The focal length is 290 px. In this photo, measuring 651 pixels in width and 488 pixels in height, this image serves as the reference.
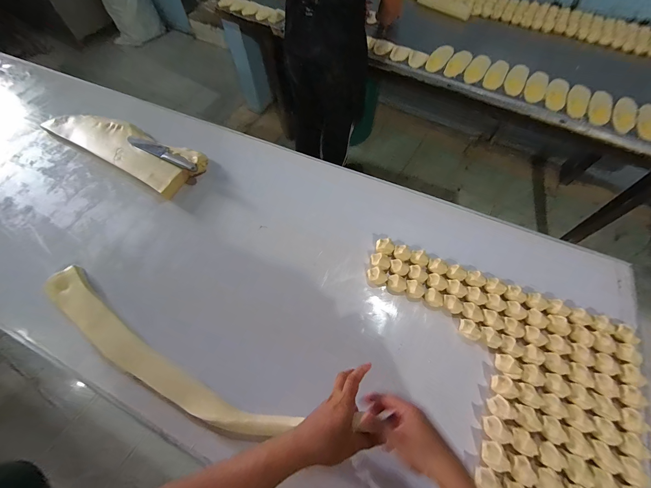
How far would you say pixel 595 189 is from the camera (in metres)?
1.72

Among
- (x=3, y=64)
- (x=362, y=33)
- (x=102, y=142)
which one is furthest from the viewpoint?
(x=3, y=64)

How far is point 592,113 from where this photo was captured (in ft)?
3.41

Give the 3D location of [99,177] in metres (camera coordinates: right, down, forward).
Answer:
(-0.700, -0.205, 0.894)

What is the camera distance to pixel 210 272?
2.657 ft

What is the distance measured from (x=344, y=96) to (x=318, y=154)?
0.35m

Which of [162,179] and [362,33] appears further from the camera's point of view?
[362,33]

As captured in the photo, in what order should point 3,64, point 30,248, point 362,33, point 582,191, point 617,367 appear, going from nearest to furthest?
point 617,367 → point 30,248 → point 362,33 → point 3,64 → point 582,191

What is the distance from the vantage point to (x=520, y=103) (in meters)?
1.09

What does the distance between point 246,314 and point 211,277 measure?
0.15 m

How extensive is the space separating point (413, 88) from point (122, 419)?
8.016 ft

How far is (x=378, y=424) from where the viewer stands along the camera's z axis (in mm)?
409

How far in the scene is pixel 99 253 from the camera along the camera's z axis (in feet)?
2.51

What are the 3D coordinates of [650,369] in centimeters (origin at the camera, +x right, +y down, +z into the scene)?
(149.7, 58.1, 133.2)

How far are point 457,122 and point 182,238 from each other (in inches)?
77.14

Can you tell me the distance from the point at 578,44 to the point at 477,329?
149.2 cm

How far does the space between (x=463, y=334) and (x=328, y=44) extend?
1.20m

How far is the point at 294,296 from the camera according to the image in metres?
0.91

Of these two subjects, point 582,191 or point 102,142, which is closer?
point 102,142

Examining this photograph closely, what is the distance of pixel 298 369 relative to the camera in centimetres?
89.4

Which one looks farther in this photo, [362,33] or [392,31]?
[392,31]

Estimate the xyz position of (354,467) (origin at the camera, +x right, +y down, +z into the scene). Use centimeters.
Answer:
(5.2, 40.8, 52.7)

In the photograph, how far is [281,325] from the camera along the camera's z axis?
2.919 feet
